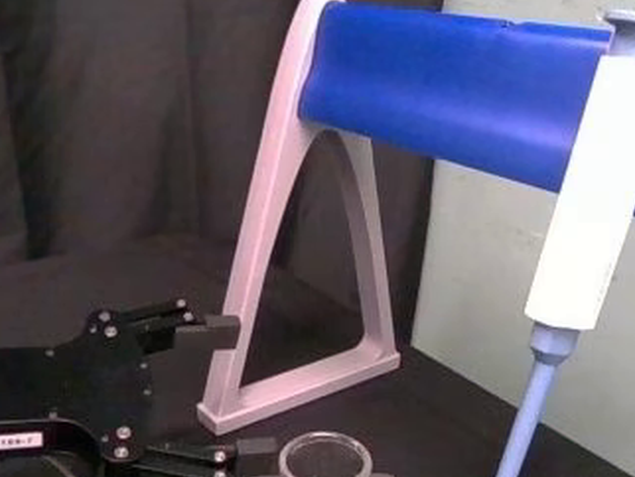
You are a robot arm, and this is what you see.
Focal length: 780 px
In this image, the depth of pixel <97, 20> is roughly 741 mm.
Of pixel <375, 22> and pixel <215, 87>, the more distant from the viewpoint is pixel <215, 87>.
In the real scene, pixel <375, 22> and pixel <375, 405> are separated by 271 mm, point to point.
